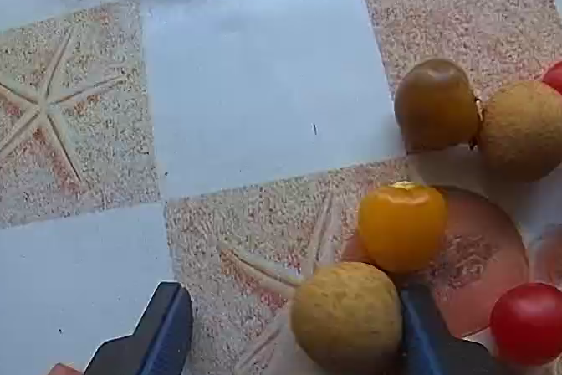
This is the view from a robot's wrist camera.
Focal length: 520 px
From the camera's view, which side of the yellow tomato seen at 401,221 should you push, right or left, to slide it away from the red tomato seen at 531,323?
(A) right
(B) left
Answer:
A
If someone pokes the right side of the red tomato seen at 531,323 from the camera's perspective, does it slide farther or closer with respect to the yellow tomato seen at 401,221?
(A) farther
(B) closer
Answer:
B
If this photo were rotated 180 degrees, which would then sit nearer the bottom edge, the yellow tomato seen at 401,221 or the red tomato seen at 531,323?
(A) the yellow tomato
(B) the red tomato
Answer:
A
